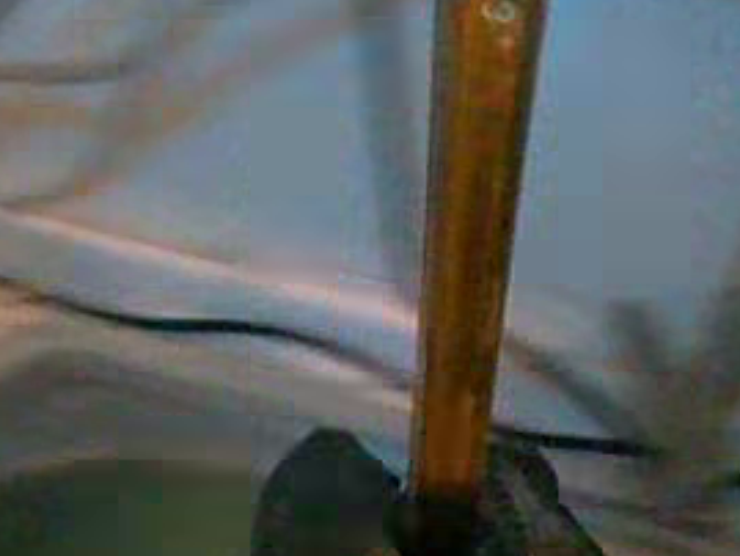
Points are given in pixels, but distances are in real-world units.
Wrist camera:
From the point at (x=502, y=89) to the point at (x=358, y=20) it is 38.8 centimeters.
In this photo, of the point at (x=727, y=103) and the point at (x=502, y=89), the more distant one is the point at (x=727, y=103).
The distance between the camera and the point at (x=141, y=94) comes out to 47.3 centimeters.
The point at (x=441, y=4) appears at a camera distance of 7.2 centimeters.
